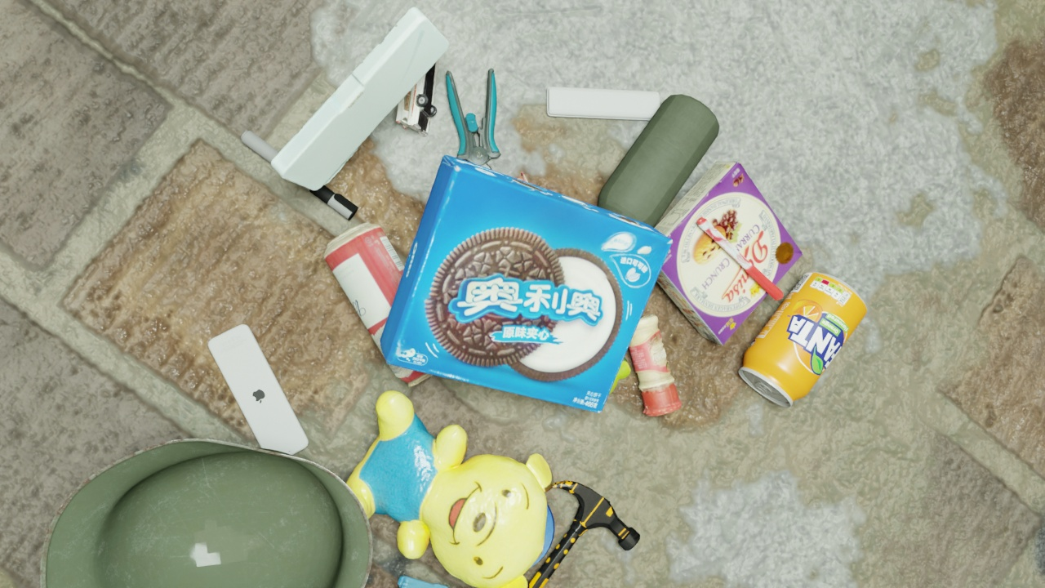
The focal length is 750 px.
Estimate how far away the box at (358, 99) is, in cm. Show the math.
Edge pixels: (432, 23), (288, 181)
True size ≈ 20.8 cm
Apparent size = √((432 - 288)² + (181 - 23)²) = 214 px
Distance = focal length × true size / apparent size = 750 × 20.8 / 214 = 72.9 cm
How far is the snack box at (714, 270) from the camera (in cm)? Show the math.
Edge pixels: (673, 302), (770, 205)
True size ≈ 15.0 cm
Apparent size = √((770 - 673)² + (302 - 205)²) = 137 px
Distance = focal length × true size / apparent size = 750 × 15.0 / 137 = 82.1 cm
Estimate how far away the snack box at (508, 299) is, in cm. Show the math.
Edge pixels: (408, 253), (634, 332)
True size ≈ 23.3 cm
Apparent size = √((634 - 408)² + (332 - 253)²) = 239 px
Distance = focal length × true size / apparent size = 750 × 23.3 / 239 = 73.1 cm
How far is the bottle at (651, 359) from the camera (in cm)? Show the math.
Edge pixels: (640, 319), (666, 414)
True size ≈ 10.8 cm
Apparent size = √((666 - 640)² + (414 - 319)²) = 98 px
Distance = focal length × true size / apparent size = 750 × 10.8 / 98 = 82.7 cm
